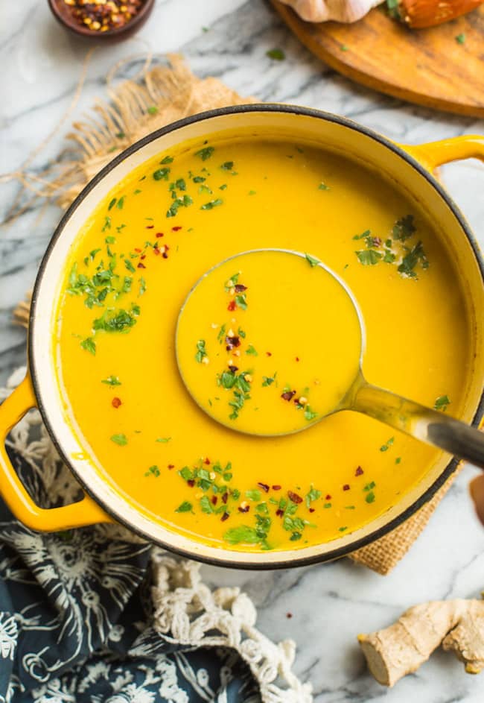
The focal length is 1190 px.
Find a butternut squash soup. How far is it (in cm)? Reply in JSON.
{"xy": [256, 341], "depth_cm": 63.0}
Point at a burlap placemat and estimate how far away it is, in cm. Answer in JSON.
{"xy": [125, 130], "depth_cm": 70.8}
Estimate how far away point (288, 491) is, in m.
0.638
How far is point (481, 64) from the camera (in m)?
0.690
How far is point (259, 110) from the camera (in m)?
0.612
